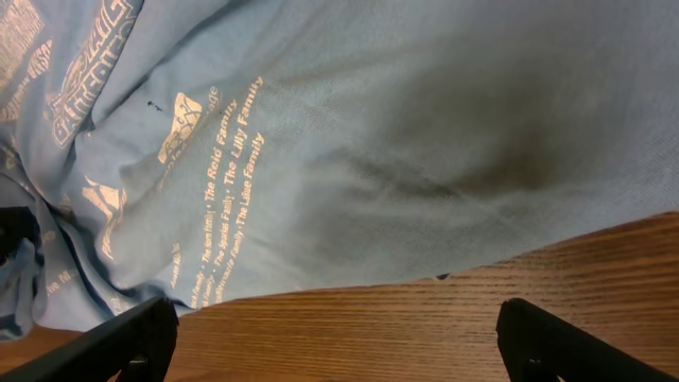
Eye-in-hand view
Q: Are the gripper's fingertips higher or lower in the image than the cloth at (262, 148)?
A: Lower.
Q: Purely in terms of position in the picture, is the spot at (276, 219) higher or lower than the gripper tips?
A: Higher.
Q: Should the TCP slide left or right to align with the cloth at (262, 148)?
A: Left.
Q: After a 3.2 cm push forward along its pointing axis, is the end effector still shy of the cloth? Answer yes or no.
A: Yes.
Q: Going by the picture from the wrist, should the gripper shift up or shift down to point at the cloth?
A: Up.
